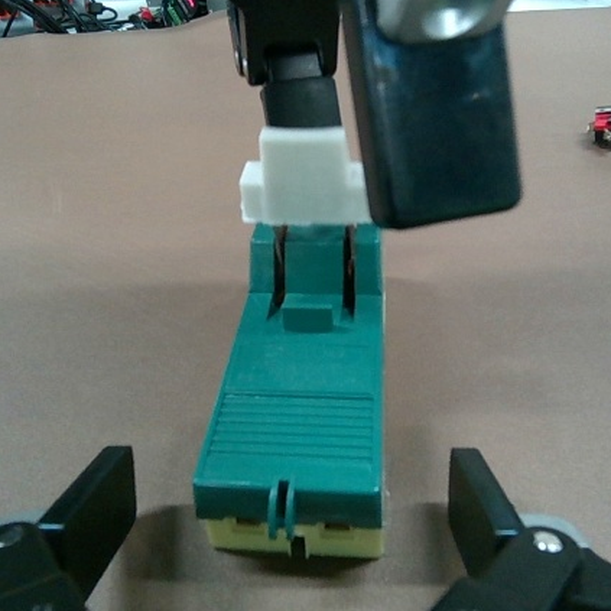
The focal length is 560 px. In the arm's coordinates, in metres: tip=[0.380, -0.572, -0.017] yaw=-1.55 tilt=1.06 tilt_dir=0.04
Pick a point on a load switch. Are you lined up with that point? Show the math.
Load switch: at (293, 409)
Where the gripper would land if lowered vertically: (291, 482)
Error right in the image ≈ 0.004 m
Error up in the image ≈ -0.006 m, ignoring height (the point only appears above the landing spot because of the viewpoint)
Image right, in the arm's axes = (cos(yaw), sin(yaw)) = (cos(-1.55), sin(-1.55)) = (0.021, -1.000)
Image up, in the arm's axes = (-sin(yaw), cos(yaw)) = (1.000, 0.021)
Move = error right × image right + error up × image up = 0.004 × (0.021, -1.000) + (-0.006) × (1.000, 0.021) = (-0.006, -0.004) m
New position = tip + move = (0.380, -0.572) + (-0.006, -0.004) = (0.374, -0.576) m
Distance to move = √((-0.006)² + (-0.004)²) = 0.007 m
Lined up (within 0.02 m)? 0.007 < 0.02, so yes
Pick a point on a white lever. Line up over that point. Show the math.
White lever: at (301, 181)
Where the gripper would land if lowered vertically: (291, 482)
Error right in the image ≈ 0.007 m
Error up in the image ≈ 0.051 m
Image right, in the arm's axes = (cos(yaw), sin(yaw)) = (cos(-1.55), sin(-1.55)) = (0.021, -1.000)
Image up, in the arm's axes = (-sin(yaw), cos(yaw)) = (1.000, 0.021)
Move = error right × image right + error up × image up = 0.007 × (0.021, -1.000) + 0.051 × (1.000, 0.021) = (0.051, -0.006) m
New position = tip + move = (0.380, -0.572) + (0.051, -0.006) = (0.431, -0.578) m
Distance to move = √(0.051² + (-0.006)²) = 0.051 m
Lined up already (within 0.02 m)? 0.051 ≥ 0.02, so no
